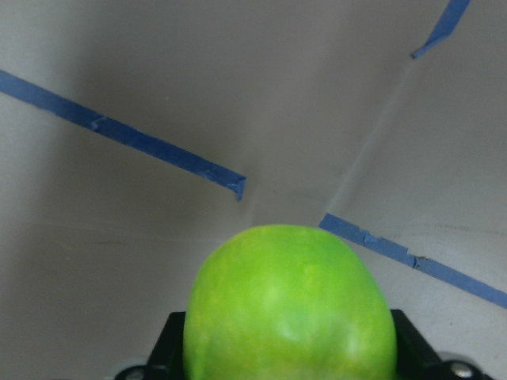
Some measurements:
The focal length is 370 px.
the apple located at [286, 305] up/down offset (gripper frame): Up: 0.021 meters
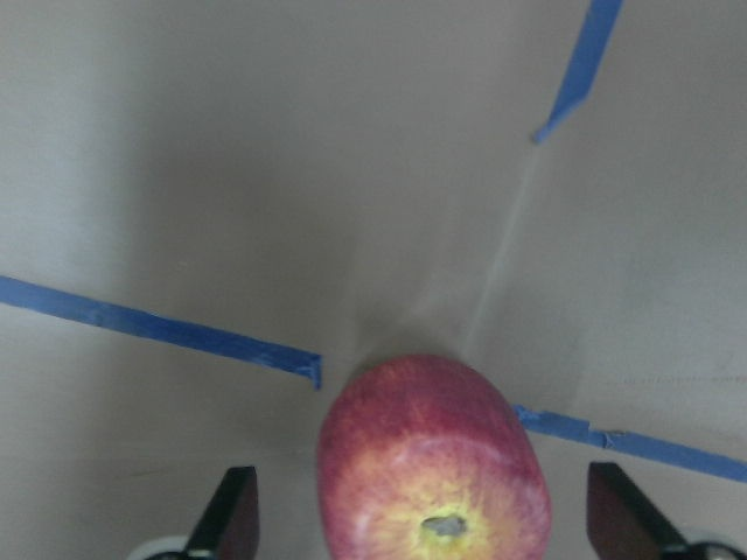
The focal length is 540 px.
the apple located at [428, 473] up/down offset (gripper frame): Up: 0.006 meters
